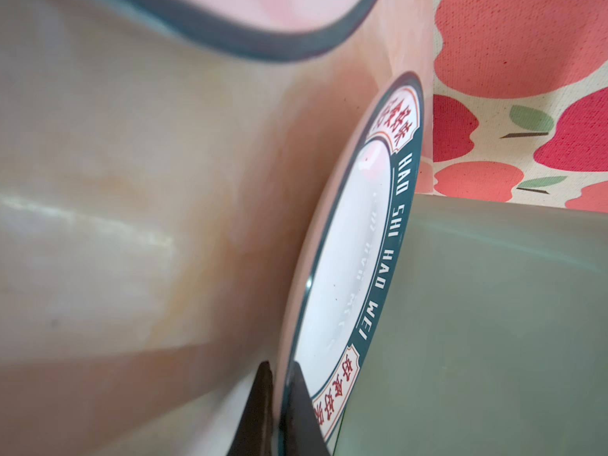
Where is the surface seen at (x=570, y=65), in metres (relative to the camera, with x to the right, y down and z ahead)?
(0.245, -0.141, 0.269)

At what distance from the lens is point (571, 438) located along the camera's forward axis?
19.3 centimetres

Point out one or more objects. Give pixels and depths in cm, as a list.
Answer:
- lettered plate (341, 270): 15.2 cm

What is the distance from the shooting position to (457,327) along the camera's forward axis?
23.1 centimetres

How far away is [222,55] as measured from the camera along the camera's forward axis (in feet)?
0.184

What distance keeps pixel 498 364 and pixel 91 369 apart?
0.261m

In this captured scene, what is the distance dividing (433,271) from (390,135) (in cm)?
14.7

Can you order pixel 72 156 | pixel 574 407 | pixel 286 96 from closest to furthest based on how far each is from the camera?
pixel 72 156
pixel 286 96
pixel 574 407

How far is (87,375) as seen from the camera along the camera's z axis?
1.86 inches

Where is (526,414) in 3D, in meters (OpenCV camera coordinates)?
(0.155, 0.123, 0.205)

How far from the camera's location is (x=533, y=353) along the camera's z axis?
0.206 m

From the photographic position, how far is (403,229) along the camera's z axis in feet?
0.687

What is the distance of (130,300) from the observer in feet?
0.168

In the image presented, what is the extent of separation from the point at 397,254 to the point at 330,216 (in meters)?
0.155

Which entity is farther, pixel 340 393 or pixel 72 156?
pixel 340 393

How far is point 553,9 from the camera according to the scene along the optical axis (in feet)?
0.741

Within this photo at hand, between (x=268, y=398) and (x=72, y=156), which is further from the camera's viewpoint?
(x=268, y=398)

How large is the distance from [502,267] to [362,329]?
0.391 feet
